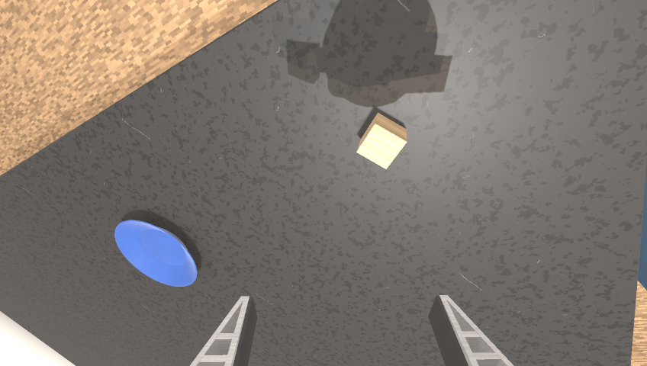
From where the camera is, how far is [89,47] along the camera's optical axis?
3.454ft

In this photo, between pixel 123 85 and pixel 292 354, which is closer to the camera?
pixel 292 354

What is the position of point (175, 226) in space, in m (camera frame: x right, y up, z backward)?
(-0.252, -0.075, -0.459)

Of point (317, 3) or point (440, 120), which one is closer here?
point (317, 3)

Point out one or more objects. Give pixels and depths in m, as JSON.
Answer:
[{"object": "plate", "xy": [156, 252], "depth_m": 0.508}, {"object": "cube", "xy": [382, 141], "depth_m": 0.256}]

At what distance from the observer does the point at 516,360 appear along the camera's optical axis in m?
0.424

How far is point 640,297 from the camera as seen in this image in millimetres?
1035

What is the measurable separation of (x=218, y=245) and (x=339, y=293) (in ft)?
0.721

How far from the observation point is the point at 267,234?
41.3 centimetres

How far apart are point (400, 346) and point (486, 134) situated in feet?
1.324

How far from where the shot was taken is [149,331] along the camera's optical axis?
0.722 m

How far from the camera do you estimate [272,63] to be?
0.278m

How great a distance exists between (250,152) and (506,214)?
0.310m

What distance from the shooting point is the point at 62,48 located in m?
1.085

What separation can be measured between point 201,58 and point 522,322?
0.540 m

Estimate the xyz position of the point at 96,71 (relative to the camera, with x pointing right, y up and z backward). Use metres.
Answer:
(-0.931, 0.458, -1.102)

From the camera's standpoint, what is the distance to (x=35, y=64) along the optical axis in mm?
1159

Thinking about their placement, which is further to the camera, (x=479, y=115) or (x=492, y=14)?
(x=479, y=115)
